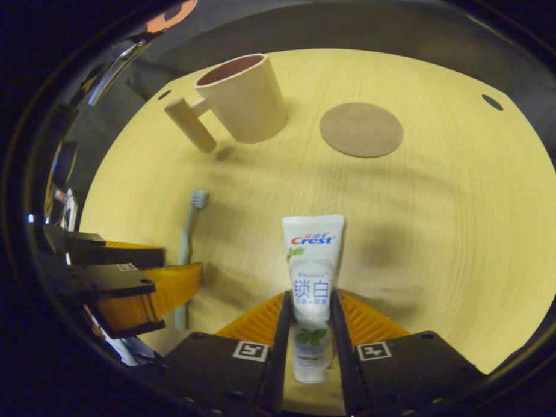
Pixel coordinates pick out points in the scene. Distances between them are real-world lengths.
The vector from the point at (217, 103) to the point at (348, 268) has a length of 18.8 cm.
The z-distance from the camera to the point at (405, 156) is 14.5 cm.
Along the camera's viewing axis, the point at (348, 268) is 13.5 cm out.
